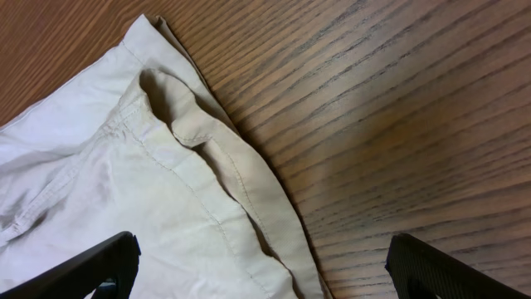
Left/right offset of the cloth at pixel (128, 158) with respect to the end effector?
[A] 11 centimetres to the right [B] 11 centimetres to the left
B
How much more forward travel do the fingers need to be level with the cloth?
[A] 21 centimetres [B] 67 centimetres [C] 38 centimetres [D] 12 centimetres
D
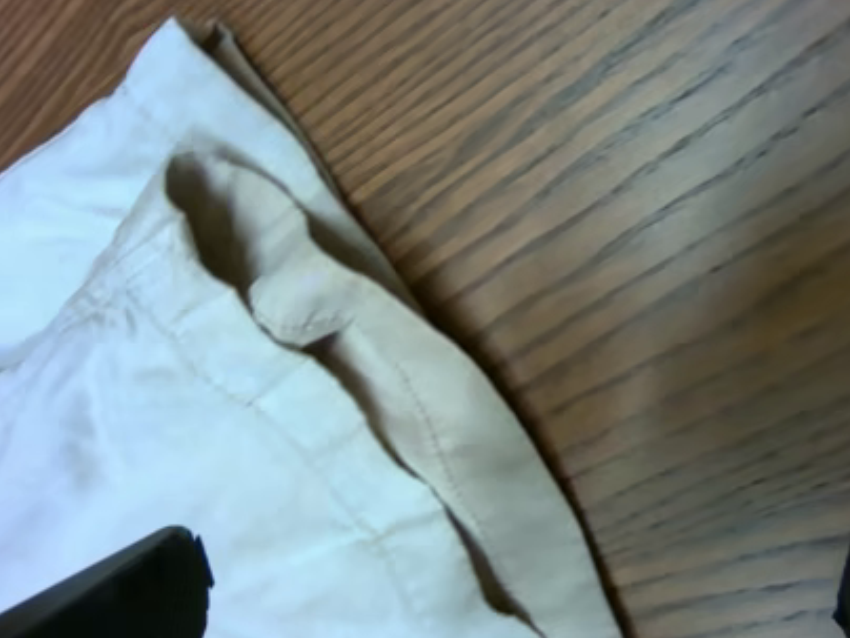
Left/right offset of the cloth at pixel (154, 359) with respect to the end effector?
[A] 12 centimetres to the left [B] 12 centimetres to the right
A
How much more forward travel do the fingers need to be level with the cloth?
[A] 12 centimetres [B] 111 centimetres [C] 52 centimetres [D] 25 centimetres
A
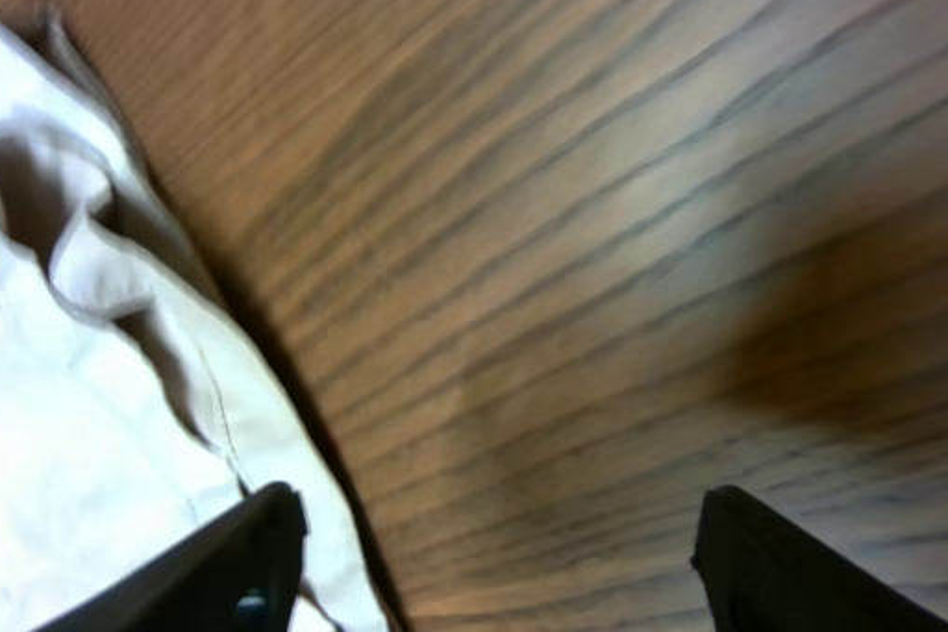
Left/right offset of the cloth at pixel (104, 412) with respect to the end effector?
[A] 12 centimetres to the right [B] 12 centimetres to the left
B
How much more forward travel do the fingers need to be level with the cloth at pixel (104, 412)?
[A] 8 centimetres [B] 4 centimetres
A
